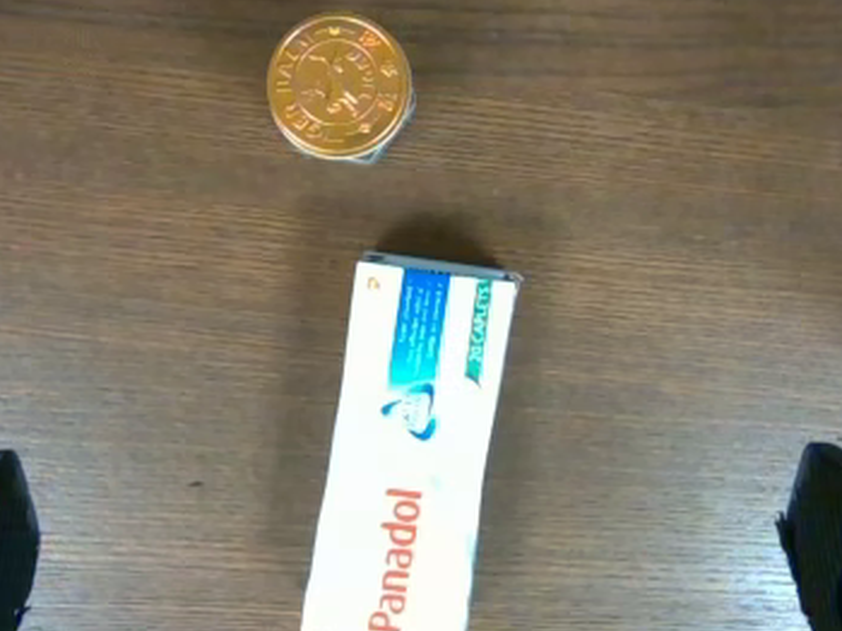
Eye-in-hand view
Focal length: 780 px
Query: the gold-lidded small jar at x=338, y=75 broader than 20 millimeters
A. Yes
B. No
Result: A. Yes
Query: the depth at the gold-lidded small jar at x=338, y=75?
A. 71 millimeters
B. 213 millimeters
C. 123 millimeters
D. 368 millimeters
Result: B. 213 millimeters
